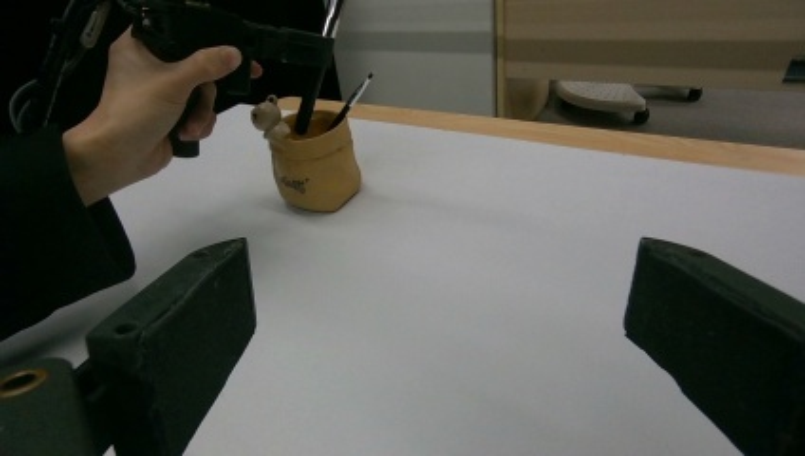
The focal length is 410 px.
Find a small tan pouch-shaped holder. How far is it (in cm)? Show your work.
Position in the image: (318, 171)
Edges: (274, 169), (353, 157)
Size in pixels = √((353 - 274)² + (169 - 157)²) = 80 px
Physical size ≈ 7.4 cm
Depth = focal length · physical size / size in pixels = 410 · 7.4 / 80 = 37.9 cm
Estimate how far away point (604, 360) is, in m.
0.232
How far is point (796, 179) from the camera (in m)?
0.336
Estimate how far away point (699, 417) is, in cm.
20.0
